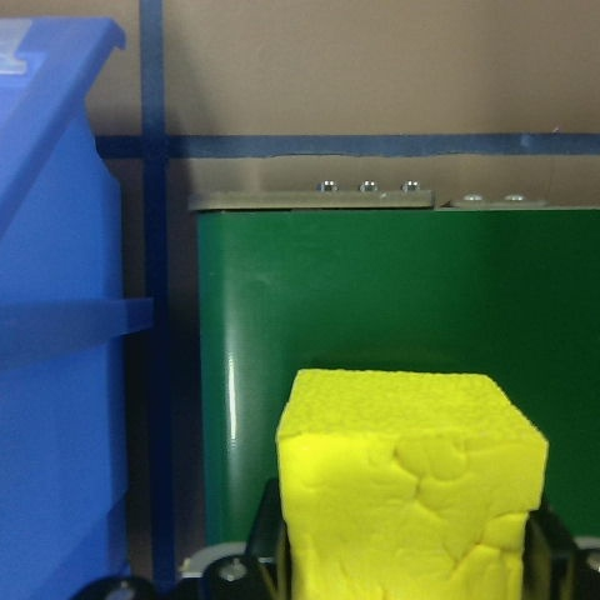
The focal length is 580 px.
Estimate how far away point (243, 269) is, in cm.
18.8
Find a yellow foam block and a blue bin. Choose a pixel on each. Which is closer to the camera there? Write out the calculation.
Yellow foam block: pixel (413, 471), depth ≈ 12.3 cm
Blue bin: pixel (40, 311), depth ≈ 17.2 cm
Depths: 12.3 < 17.2
Closer to the camera: yellow foam block
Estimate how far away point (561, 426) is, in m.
0.191
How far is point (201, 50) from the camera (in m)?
0.248
